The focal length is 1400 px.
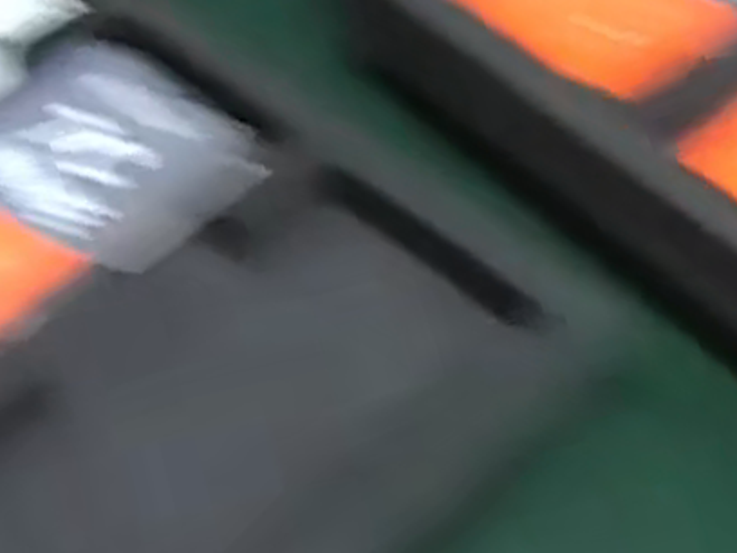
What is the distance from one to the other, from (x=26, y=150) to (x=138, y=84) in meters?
0.054

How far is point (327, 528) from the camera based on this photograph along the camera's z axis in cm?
42.0

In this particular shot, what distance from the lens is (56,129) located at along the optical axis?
1.695ft

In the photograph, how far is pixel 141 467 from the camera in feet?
1.417

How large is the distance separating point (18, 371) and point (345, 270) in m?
0.121

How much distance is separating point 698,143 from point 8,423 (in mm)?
266

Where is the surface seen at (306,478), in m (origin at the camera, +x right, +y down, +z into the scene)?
(-0.019, 0.062, 0.433)

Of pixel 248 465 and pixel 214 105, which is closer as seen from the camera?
pixel 248 465

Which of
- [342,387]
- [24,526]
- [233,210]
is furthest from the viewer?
[233,210]

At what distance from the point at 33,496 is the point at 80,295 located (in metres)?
0.087

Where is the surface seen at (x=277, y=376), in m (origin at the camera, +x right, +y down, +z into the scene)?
(-0.030, 0.033, 0.463)

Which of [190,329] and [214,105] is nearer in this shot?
[190,329]

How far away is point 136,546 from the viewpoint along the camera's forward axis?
411mm

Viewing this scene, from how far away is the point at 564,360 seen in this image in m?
0.476

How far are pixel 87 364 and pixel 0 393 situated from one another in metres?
0.031

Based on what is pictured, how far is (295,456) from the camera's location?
1.440 ft

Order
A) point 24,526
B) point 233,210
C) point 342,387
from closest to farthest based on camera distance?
point 24,526 → point 342,387 → point 233,210

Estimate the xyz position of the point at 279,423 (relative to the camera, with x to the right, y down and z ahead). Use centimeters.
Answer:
(-2.9, 4.7, 44.9)

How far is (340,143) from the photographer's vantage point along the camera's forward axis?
1.747 ft

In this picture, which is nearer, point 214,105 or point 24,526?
point 24,526

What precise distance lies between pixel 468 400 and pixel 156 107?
6.87 inches

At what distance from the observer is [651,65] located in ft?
1.838

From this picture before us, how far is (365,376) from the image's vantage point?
46.2cm
